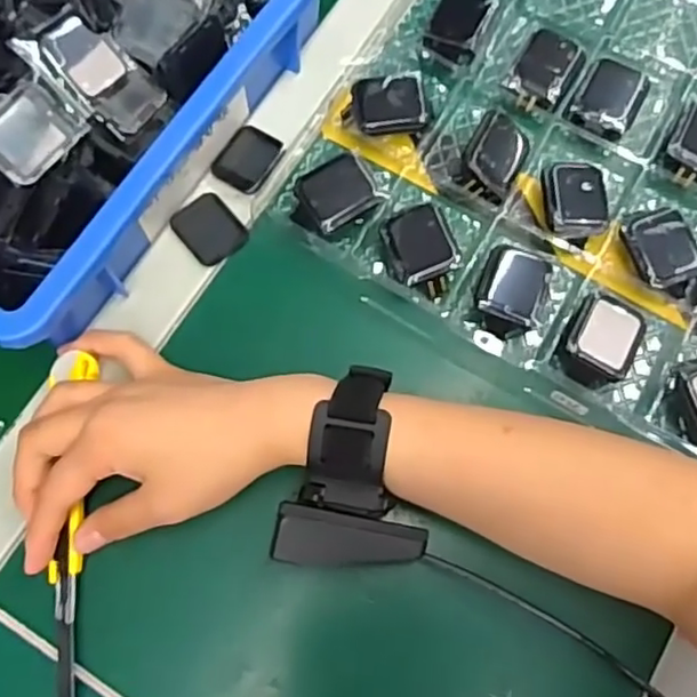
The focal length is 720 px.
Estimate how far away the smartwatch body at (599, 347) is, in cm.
37.9
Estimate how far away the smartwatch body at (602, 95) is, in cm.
42.4
